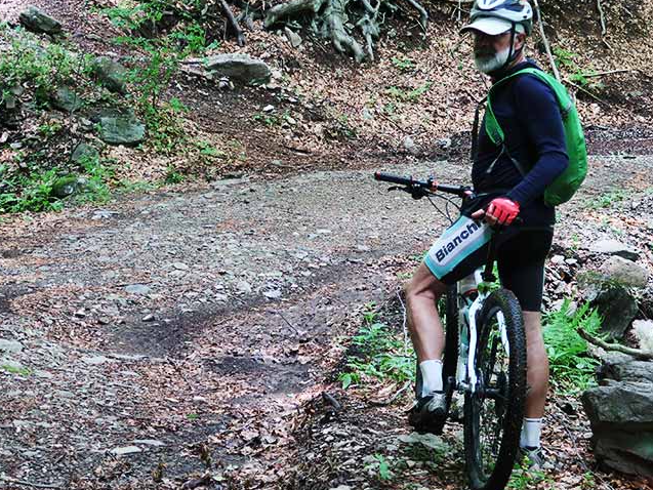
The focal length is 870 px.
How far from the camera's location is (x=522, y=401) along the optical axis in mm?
3888

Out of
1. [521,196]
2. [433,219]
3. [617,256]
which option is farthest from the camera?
[433,219]

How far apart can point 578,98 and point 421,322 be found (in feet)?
47.2

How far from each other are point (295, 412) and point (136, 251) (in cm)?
378

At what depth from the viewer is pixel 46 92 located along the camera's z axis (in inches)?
470

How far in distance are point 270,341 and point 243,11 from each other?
10.1 m

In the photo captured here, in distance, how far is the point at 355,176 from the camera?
12.6 meters

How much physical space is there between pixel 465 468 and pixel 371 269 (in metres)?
4.18

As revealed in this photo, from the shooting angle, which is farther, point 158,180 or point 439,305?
point 158,180

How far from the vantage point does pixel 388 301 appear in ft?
24.1

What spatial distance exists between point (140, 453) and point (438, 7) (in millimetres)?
14729

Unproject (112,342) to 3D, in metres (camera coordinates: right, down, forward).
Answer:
(-1.62, 0.74, 6.47)

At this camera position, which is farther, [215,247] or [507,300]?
[215,247]

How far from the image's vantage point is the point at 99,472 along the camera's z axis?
4557 mm

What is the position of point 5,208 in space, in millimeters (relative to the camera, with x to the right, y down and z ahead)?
(-3833, -434, 10186)

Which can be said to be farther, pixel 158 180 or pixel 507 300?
pixel 158 180

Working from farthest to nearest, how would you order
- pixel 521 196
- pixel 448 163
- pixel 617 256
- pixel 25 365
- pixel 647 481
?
pixel 448 163 > pixel 617 256 > pixel 25 365 > pixel 647 481 > pixel 521 196

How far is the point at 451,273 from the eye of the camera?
425 cm

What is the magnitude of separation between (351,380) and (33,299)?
2952 millimetres

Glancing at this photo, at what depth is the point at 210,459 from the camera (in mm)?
4853

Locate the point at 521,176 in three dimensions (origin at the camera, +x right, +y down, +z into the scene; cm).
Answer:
(89, -31, 405)

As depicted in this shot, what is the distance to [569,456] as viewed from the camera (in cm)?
486

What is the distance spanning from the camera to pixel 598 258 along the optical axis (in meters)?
8.63
